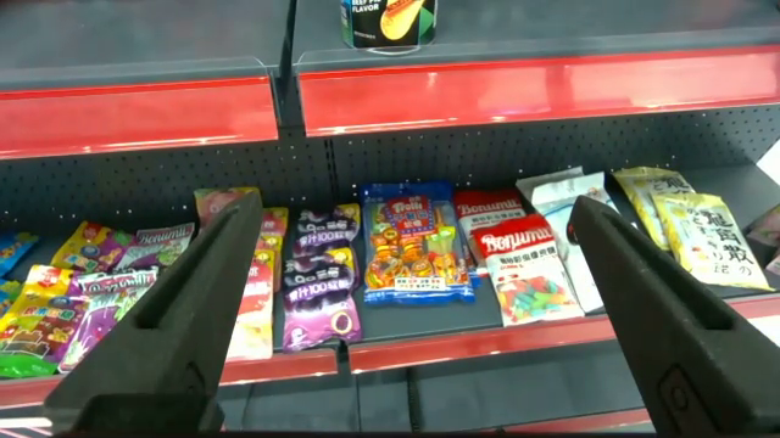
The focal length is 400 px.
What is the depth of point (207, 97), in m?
0.253
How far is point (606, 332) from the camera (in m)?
0.611
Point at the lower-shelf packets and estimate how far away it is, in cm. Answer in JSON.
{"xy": [414, 243], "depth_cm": 64.4}
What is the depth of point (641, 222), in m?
0.721
